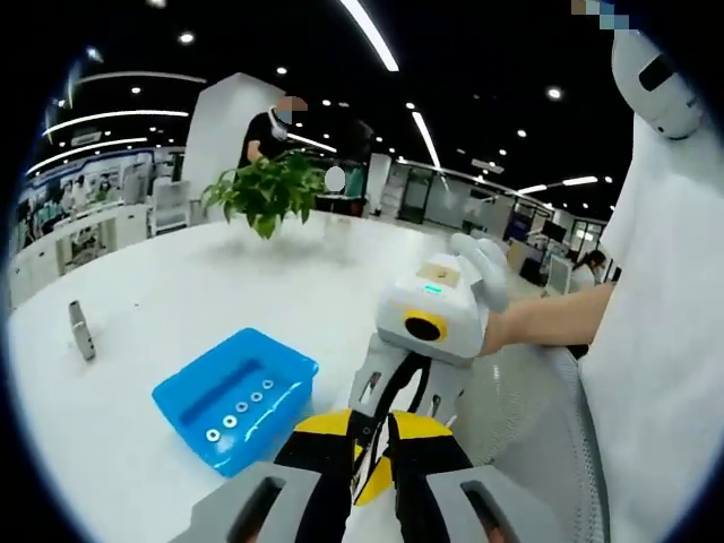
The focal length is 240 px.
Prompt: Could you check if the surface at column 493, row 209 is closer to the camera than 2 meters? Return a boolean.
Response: False

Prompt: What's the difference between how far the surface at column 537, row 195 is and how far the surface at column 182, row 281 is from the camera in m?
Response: 3.91 meters

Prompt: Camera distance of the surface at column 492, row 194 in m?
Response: 4.73 meters

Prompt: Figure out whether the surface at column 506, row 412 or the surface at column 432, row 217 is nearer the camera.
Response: The surface at column 506, row 412

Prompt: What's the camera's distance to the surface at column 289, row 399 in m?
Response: 0.21 meters

